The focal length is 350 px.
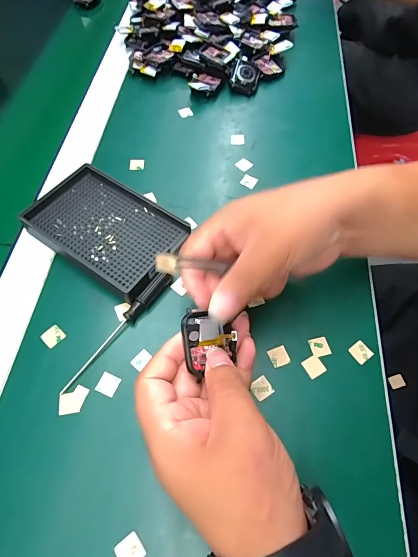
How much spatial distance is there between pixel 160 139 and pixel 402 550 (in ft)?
1.41

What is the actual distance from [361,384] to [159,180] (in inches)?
11.04

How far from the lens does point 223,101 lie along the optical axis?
1.481 feet

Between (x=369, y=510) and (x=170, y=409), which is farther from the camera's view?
(x=369, y=510)

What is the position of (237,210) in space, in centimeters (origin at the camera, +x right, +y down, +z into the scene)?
(2.1, -5.0, 25.8)

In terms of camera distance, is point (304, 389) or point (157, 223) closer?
point (304, 389)

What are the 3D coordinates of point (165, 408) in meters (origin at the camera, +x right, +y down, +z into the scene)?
(-0.025, 0.076, 0.203)

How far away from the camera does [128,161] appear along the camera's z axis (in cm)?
39.7

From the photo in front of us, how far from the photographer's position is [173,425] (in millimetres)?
196

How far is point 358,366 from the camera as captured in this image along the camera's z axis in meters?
0.28

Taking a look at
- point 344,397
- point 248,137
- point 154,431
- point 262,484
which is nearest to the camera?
point 262,484

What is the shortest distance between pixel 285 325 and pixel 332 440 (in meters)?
0.09

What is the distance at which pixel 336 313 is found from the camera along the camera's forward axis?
1.009 ft

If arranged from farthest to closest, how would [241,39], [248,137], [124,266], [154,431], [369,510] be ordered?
[241,39]
[248,137]
[124,266]
[369,510]
[154,431]

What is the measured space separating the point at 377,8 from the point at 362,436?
0.82 metres

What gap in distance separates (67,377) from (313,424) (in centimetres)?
19.4

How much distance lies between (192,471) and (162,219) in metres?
0.22

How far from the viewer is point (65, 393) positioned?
0.27 m

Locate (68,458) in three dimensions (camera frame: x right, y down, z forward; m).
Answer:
(-0.102, 0.130, 0.253)

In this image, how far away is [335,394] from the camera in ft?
0.90

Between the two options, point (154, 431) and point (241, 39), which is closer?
point (154, 431)

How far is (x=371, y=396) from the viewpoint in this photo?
274mm

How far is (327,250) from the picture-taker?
0.850ft
